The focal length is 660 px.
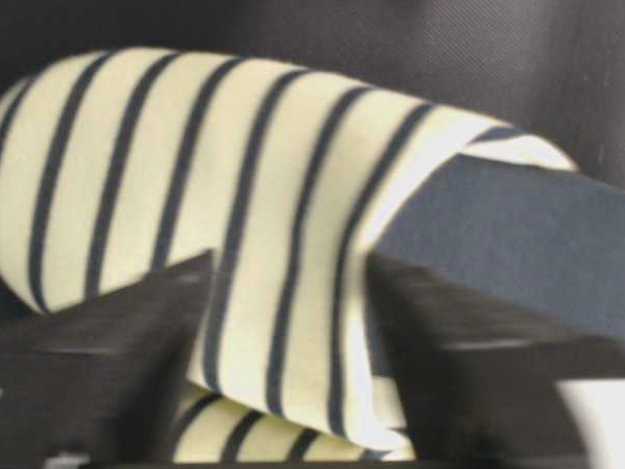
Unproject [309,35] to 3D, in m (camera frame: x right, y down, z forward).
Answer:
(-0.001, -0.063, 0.207)

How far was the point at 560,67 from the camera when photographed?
20.9 centimetres

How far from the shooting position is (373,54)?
20.7 centimetres

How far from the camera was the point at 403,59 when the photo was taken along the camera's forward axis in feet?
0.68

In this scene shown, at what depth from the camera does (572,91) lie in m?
0.21

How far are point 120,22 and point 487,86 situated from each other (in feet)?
0.39

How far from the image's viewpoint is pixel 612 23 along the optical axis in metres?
0.21

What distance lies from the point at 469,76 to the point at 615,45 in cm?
4.8

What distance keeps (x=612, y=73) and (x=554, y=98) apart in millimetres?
20

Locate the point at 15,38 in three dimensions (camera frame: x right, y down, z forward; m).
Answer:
(-0.094, -0.062, 0.206)

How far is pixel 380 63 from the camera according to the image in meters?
0.21

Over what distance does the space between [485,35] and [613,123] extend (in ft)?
0.17

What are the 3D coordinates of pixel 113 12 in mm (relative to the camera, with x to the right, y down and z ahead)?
(-63, -70, 206)

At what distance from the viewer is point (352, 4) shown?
205 millimetres

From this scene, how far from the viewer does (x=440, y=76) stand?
208mm

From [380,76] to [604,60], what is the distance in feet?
0.24

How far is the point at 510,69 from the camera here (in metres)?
0.21

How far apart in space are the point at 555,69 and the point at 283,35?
8.7 cm
